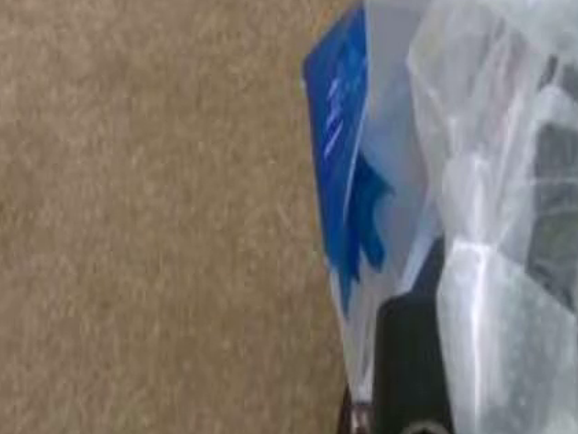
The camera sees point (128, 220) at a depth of 42.0cm.
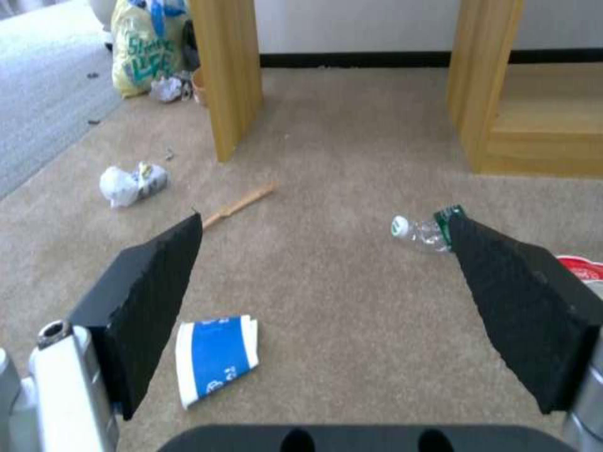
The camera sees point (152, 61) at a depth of 119.5cm.
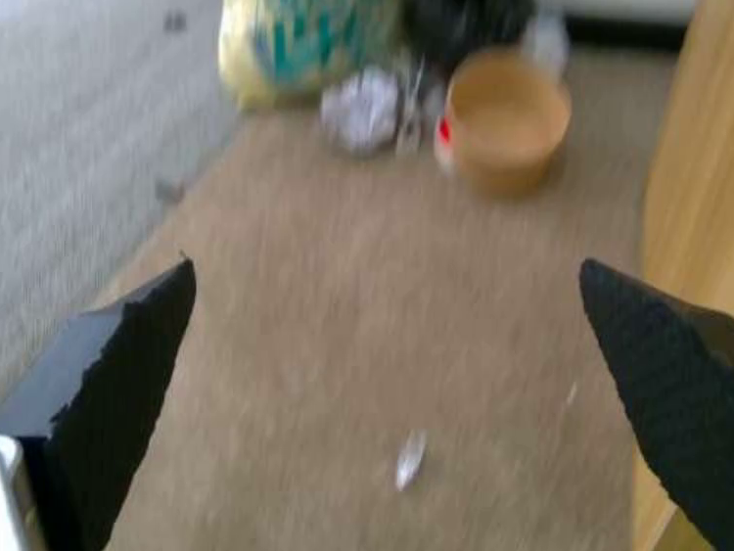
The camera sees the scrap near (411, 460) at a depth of 38.3cm.
